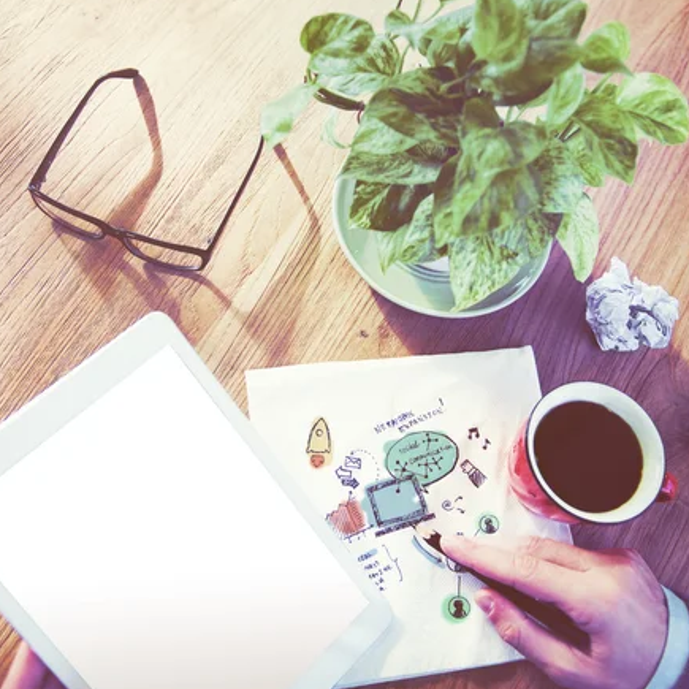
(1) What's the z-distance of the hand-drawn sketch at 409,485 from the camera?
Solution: It's about 22.7 inches away.
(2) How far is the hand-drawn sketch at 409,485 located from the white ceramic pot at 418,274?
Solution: 5.5 inches
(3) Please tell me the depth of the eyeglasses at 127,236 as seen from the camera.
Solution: Somewhere near 23.0 inches.
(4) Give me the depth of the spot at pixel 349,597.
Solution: 21.4 inches.
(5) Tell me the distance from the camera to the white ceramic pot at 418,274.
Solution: Depth: 21.8 inches.
